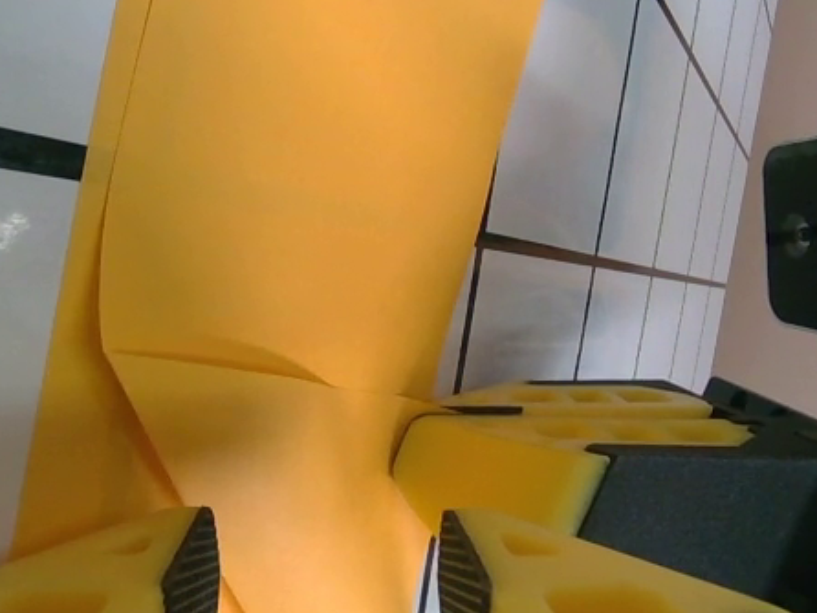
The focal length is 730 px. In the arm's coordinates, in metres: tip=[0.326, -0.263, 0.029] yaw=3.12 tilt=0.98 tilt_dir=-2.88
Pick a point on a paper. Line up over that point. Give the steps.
Paper: pixel (321, 108)
Spot straight below the gripper: (218, 496)
Offset right in the image ≈ 0.026 m
Offset up in the image ≈ 0.055 m
Image right, in the arm's axes = (cos(yaw), sin(yaw)) = (cos(3.12), sin(3.12)) = (-1.000, 0.022)
Image up, in the arm's axes = (-sin(yaw), cos(yaw)) = (-0.022, -1.000)
Move = offset right * image right + offset up * image up = 0.026 * (-1.000, 0.022) + 0.055 * (-0.022, -1.000) = (-0.027, -0.054) m
Target = tip + move = (0.326, -0.263) + (-0.027, -0.054) = (0.299, -0.317) m
Length of the move = sqrt((-0.027)^2 + (-0.054)^2) = 0.060 m
Lined up to begin with (within 0.02 m)? 0.060 >= 0.02, so no
